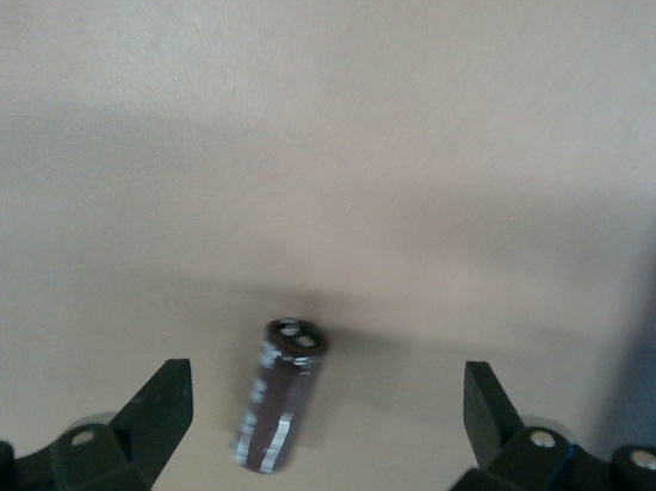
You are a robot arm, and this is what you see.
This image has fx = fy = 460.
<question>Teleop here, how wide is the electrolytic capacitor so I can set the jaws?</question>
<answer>2.6 centimetres or so.</answer>
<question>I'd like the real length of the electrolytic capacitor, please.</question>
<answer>6.8 centimetres or so.</answer>
